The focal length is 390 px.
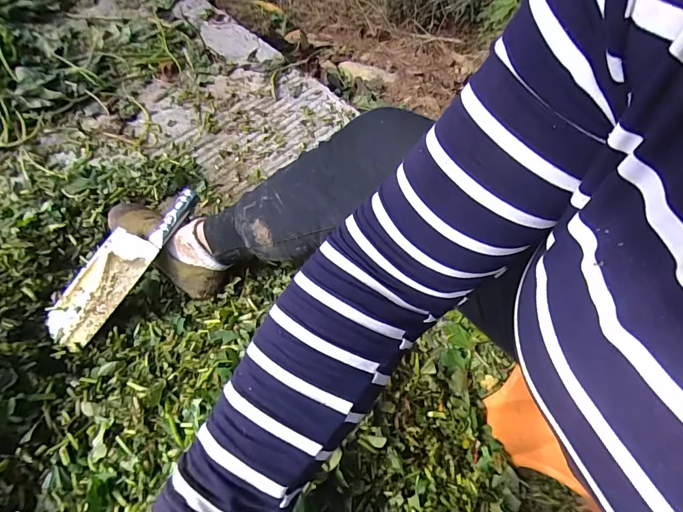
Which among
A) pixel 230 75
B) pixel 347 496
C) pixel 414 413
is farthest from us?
pixel 230 75

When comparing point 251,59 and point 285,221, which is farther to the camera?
point 251,59

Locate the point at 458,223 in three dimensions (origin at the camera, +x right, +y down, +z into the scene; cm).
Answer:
(6.4, -1.8, 21.2)

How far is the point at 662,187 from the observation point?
0.142 metres

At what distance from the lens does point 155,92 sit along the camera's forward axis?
91.0 centimetres

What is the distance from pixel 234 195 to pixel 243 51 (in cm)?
45.2

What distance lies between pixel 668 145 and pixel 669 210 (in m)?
0.023

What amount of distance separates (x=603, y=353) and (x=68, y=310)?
2.234 ft

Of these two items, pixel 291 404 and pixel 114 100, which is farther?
pixel 114 100

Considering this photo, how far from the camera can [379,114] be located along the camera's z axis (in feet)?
1.454

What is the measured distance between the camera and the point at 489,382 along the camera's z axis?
630 mm

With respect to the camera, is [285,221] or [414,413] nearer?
[285,221]

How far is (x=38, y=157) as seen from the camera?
0.803 m

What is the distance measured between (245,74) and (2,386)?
80.4 cm

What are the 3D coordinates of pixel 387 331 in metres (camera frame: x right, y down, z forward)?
(0.030, 0.049, 0.252)

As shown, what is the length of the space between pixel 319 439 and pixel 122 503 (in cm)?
38.1

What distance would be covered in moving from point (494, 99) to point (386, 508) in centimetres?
52.0

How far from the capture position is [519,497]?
0.556 m

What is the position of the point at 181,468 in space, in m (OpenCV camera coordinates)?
(-0.098, 0.129, 0.235)

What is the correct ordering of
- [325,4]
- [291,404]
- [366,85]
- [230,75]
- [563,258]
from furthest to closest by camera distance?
[325,4]
[366,85]
[230,75]
[291,404]
[563,258]

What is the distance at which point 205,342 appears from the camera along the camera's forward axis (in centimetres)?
59.5

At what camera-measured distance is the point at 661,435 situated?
0.500ft

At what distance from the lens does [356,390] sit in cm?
24.3
